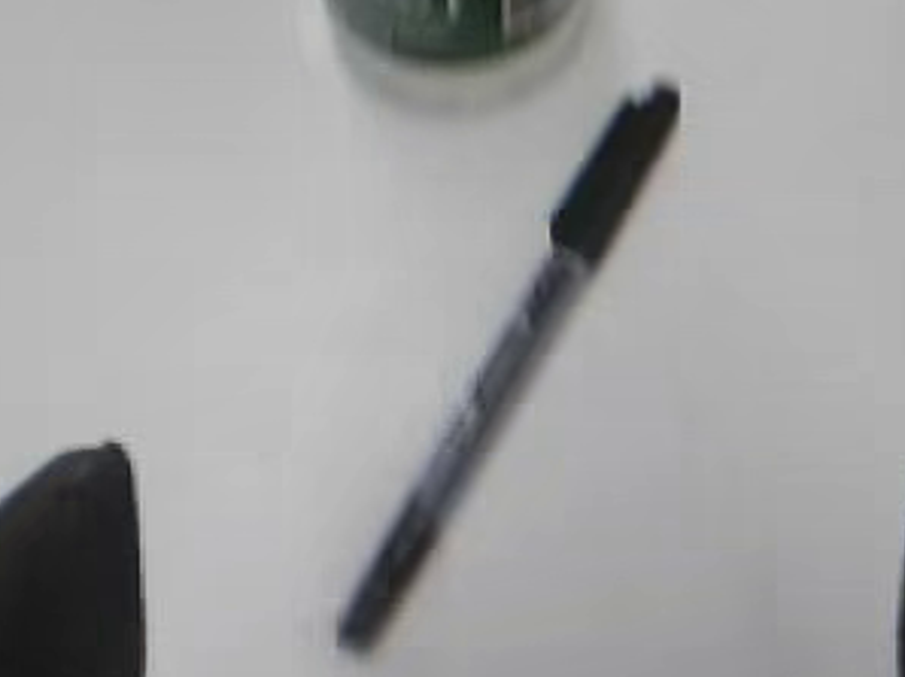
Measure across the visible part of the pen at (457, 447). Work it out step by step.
True size ≈ 13.4 cm
Edge pixels: (343, 647), (666, 83)
Apparent size = sqrt((666 - 343)^2 + (647 - 83)^2) = 650 px
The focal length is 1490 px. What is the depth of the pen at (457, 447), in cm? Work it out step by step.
Depth = focal length * true size / apparent size = 1490 * 13.4 / 650 = 30.7 cm
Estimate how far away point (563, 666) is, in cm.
28.4
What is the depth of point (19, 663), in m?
0.094
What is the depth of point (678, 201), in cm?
32.4
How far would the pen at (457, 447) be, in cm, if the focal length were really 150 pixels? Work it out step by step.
Depth = focal length * true size / apparent size = 150 * 13.4 / 650 = 3.1 cm
